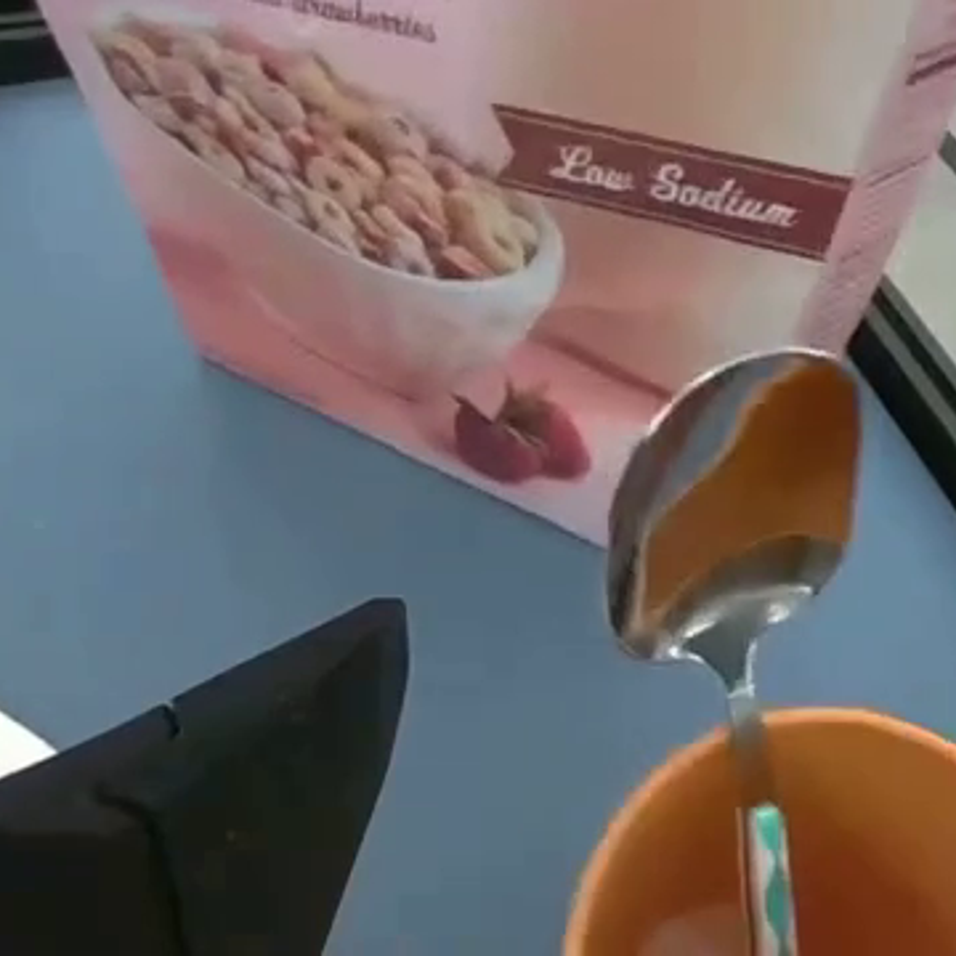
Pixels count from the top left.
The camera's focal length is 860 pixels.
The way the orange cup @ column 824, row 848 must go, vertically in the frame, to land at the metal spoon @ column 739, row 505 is up.
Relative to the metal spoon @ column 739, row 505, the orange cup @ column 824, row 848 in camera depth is farther.
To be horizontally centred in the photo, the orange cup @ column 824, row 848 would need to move left.
